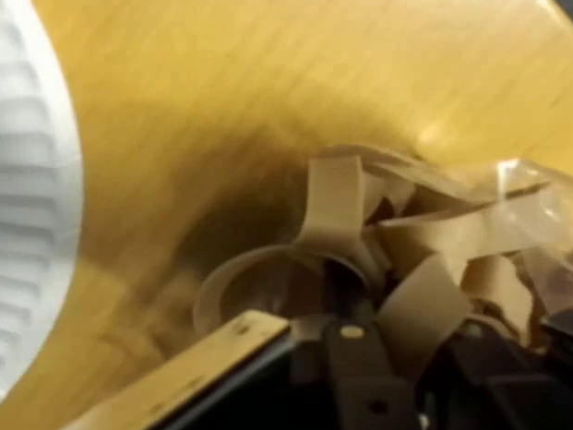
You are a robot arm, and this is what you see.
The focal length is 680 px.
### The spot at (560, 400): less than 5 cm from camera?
Nope

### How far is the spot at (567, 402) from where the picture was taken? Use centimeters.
About 10.3 cm

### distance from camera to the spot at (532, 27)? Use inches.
About 8.4 in

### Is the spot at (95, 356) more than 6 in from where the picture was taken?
Yep

